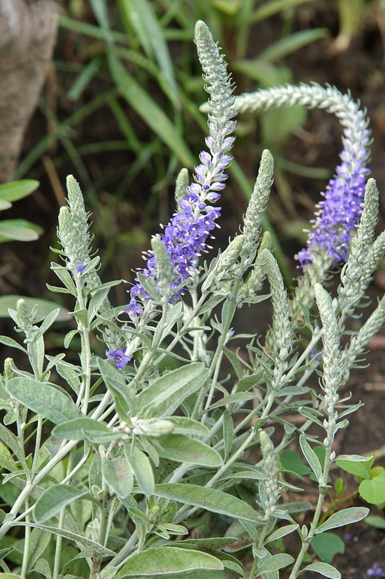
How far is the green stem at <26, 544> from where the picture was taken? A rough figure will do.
around 48 centimeters

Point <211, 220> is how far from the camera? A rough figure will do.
around 45 centimeters

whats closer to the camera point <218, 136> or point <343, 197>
point <218, 136>

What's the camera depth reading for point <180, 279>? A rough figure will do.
around 46 centimeters

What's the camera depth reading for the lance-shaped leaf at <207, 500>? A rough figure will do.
around 44 centimeters

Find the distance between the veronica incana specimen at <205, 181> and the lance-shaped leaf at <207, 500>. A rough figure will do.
around 15 centimeters

